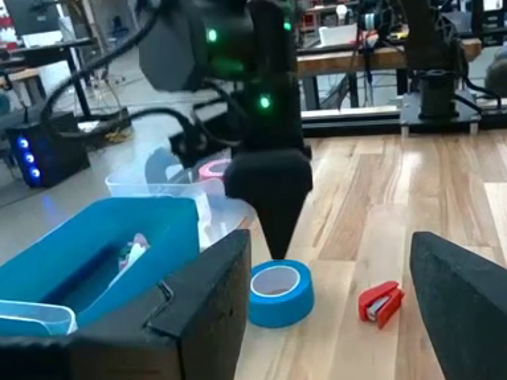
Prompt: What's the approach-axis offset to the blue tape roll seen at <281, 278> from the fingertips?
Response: 23.1 cm

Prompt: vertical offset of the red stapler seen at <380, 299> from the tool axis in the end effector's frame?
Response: 15.3 cm down

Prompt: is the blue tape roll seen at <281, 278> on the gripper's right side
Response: No

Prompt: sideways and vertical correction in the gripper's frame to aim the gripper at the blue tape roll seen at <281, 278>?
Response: 2.3 cm left / 15.2 cm down

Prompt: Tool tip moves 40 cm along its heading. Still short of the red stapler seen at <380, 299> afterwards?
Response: No

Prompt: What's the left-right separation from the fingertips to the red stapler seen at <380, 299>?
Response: 5.9 cm right

